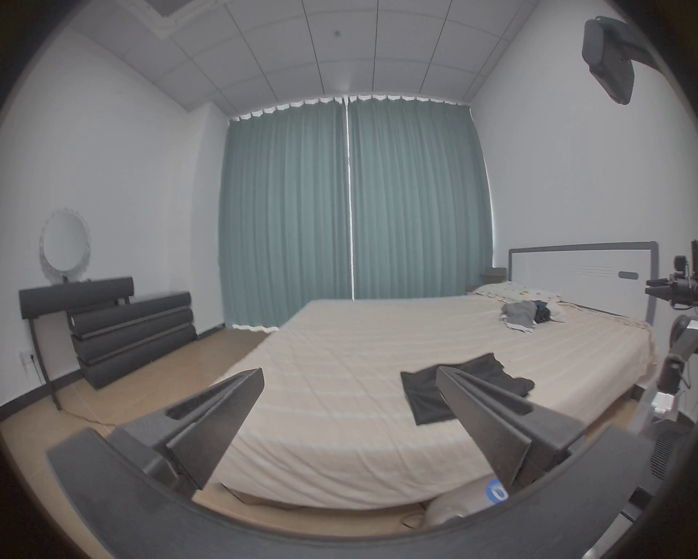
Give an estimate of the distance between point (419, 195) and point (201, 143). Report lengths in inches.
approximately 101.2 in
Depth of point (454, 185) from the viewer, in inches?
approximately 73.0 in
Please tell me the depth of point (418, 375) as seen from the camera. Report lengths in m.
approximately 0.477 m
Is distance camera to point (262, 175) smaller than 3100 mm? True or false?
true
